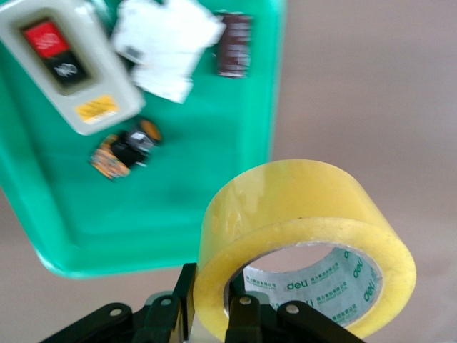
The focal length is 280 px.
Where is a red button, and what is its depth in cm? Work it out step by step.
Location: (45, 37)
Endpoints: (33, 48), (59, 32)
Size in the image = √((59 - 33)² + (48 - 32)²) = 31 px
True size ≈ 2.1 cm
Depth = focal length × true size / size in the image = 280 × 2.1 / 31 = 19.0 cm
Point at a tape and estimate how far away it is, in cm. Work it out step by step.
Location: (283, 204)
Endpoints: (200, 250), (405, 247)
Size in the image = √((405 - 200)² + (250 - 247)²) = 205 px
True size ≈ 9.0 cm
Depth = focal length × true size / size in the image = 280 × 9.0 / 205 = 12.3 cm
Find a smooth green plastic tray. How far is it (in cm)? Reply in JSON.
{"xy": [91, 225], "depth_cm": 33.9}
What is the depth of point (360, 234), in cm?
11.1
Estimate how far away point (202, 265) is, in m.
0.123
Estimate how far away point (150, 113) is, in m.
0.275
